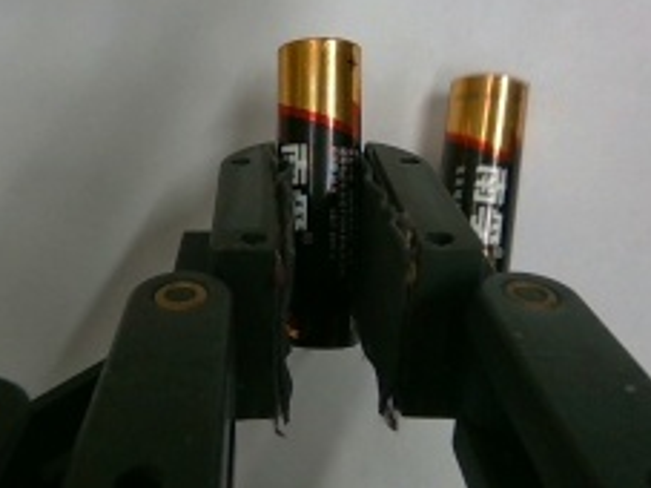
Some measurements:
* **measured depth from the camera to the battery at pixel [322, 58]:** 8.6 cm
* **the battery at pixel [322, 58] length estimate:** 4.4 cm
